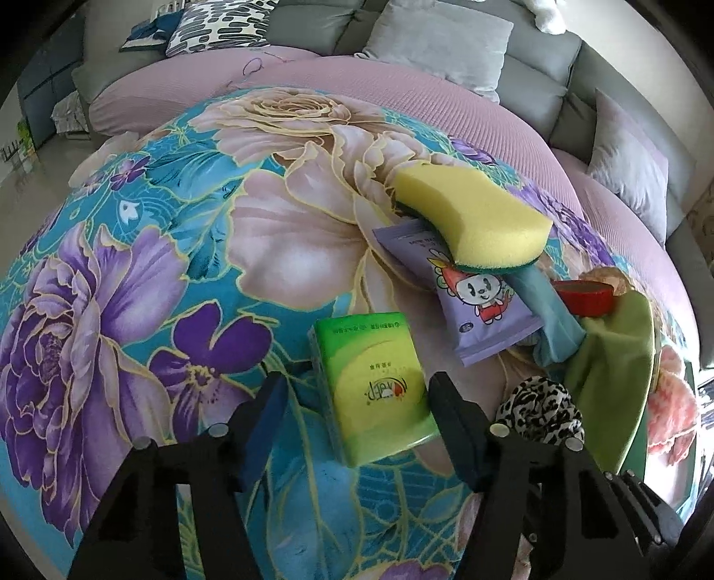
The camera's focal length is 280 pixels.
<question>how far away is point column 270, row 158 from the camera in this shot
Answer in cm.</question>
<answer>18.5</answer>
<question>how far away is point column 306, row 114 from the camera in this shot
Answer in cm.</question>
<answer>24.2</answer>
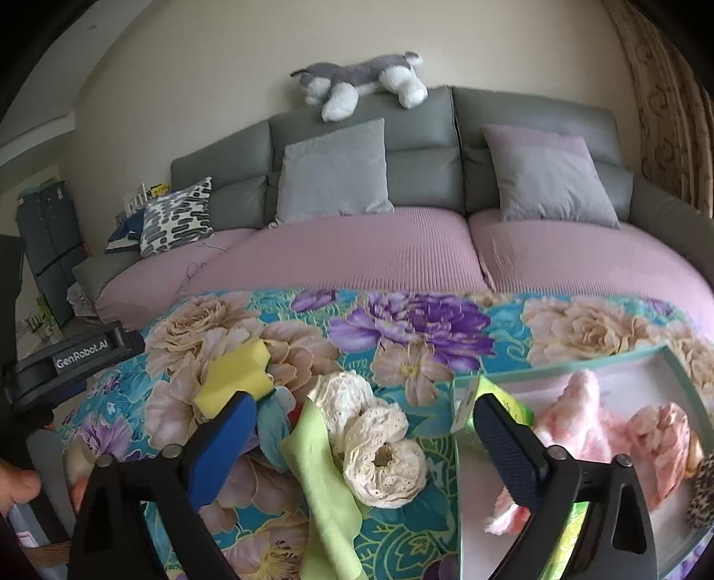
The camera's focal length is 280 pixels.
<question>how far away is point column 548, row 234 from the camera in this shot
Answer in cm.</question>
<answer>52.7</answer>
<question>how far away is point column 395, row 238 from the camera in this shot
Answer in cm.</question>
<answer>59.1</answer>
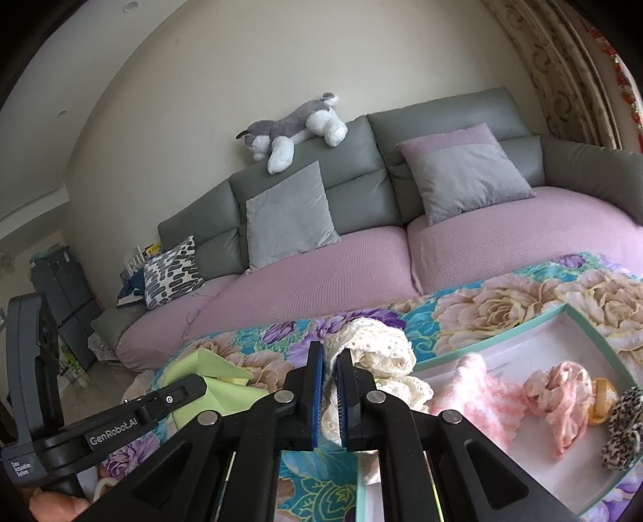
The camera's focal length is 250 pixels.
<question>how far away is point column 416, row 221 from the camera in this shot
Answer in cm.</question>
<answer>88.7</answer>
<question>how far away is point column 343, row 402 from the camera in this shot
Answer in cm.</question>
<answer>8.0</answer>
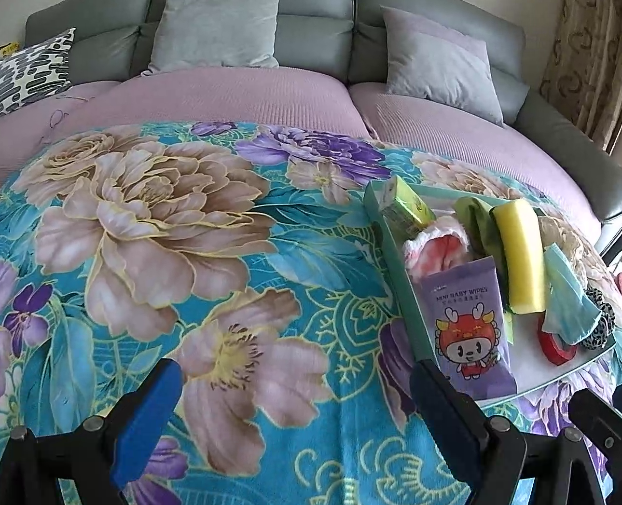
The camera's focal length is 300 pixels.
<question>how far away is point column 228, row 354 from the camera in this shot
Answer in cm.</question>
<answer>18.5</answer>
<question>how far away is point column 182, row 275 from the camera in this shot
Answer in cm.</question>
<answer>22.2</answer>
